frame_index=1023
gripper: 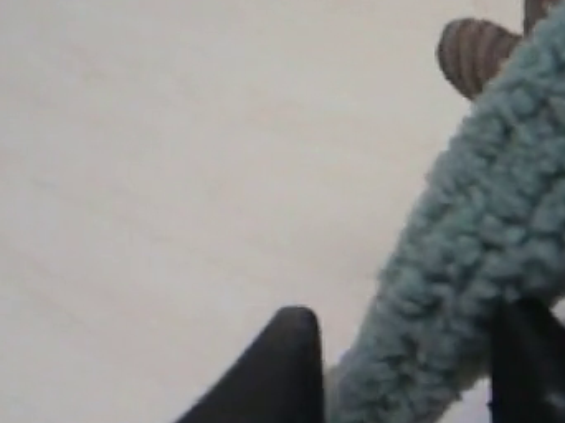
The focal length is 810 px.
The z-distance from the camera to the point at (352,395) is 0.121 m.
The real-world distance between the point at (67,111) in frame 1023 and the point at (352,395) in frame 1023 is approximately 0.232 m.
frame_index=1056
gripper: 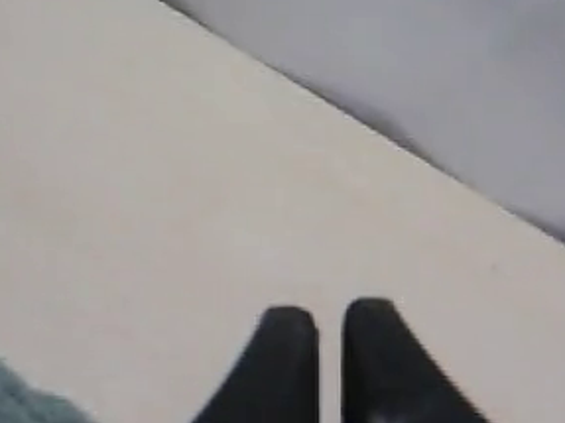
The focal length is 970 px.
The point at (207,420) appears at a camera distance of 0.089 m.
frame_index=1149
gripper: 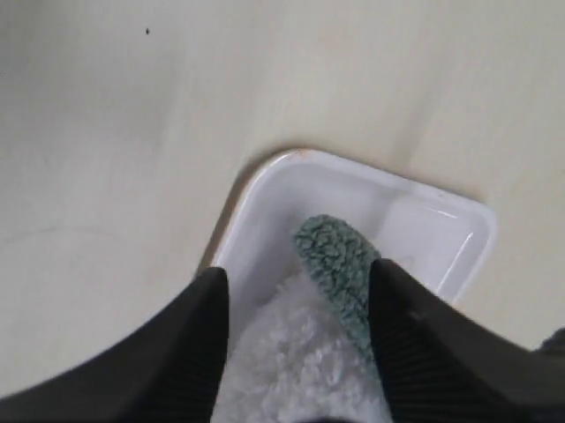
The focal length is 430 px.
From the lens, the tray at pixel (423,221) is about 0.282 m away.
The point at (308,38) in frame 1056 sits 0.502 m from the camera.
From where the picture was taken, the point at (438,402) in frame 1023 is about 0.116 m away.
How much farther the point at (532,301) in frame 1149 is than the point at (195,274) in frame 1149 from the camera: 0.169 m.
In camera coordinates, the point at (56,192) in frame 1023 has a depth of 0.301 m.
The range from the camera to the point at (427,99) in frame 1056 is 0.507 m.
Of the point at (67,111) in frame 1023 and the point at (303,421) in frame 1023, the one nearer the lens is the point at (303,421) in frame 1023.
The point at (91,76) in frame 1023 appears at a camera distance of 0.332 m.
